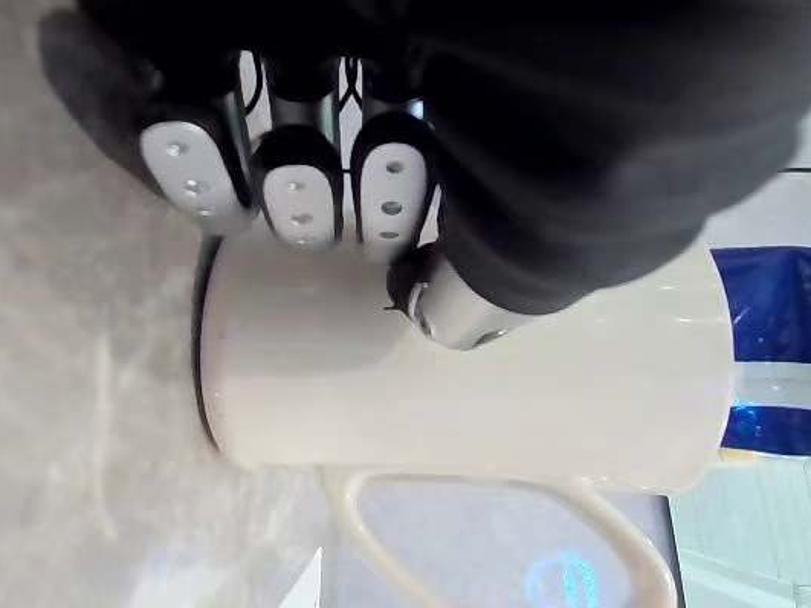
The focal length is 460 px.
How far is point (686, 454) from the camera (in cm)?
13.3
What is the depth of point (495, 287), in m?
0.077
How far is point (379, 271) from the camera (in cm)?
12.9
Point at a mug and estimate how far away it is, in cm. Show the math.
Location: (604, 394)
Endpoints: (203, 405), (722, 436)
Size in pixels = √((722 - 203)² + (436 - 405)²) = 520 px
True size ≈ 14.6 cm
Depth = focal length × true size / size in pixels = 460 × 14.6 / 520 = 12.9 cm
